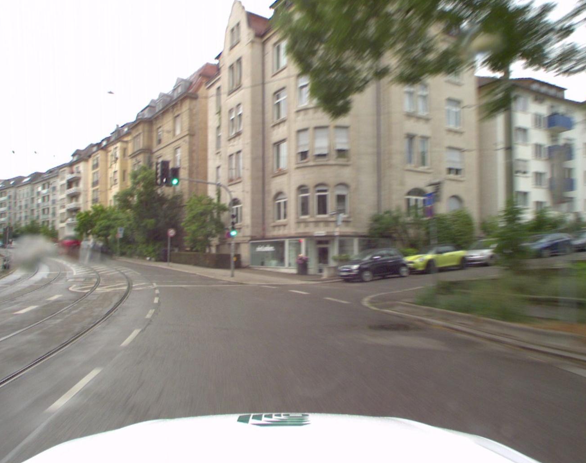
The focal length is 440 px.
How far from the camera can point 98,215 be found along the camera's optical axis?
58.8 metres

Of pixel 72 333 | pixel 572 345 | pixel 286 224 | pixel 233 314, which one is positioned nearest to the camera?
pixel 572 345

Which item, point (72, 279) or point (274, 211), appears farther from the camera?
point (274, 211)

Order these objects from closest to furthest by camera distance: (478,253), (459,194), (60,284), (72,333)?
(72,333) < (60,284) < (478,253) < (459,194)

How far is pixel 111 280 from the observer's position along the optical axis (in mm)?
22485

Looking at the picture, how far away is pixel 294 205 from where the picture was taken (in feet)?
96.0

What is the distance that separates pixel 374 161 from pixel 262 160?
8.53 m

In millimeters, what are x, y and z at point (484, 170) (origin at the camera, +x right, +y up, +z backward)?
(16226, 5096, -38750)

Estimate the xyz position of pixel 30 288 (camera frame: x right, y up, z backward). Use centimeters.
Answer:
(-1196, -254, -1916)

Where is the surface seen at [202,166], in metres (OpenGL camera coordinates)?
(-9.98, 6.98, -47.31)

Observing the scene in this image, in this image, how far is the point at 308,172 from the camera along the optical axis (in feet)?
94.1

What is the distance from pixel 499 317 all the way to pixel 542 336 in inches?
58.7

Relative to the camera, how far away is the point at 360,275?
2014cm

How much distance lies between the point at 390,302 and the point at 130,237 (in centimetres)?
4129

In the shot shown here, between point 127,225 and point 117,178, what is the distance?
1492 cm

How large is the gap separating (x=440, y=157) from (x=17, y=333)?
29216mm

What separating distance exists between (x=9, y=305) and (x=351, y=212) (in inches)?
788

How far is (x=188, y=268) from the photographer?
3299 centimetres

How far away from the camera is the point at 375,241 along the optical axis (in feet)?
90.3

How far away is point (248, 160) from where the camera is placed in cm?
3343

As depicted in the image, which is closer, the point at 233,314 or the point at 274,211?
the point at 233,314

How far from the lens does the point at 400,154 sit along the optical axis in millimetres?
29903

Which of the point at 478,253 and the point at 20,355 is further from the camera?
the point at 478,253
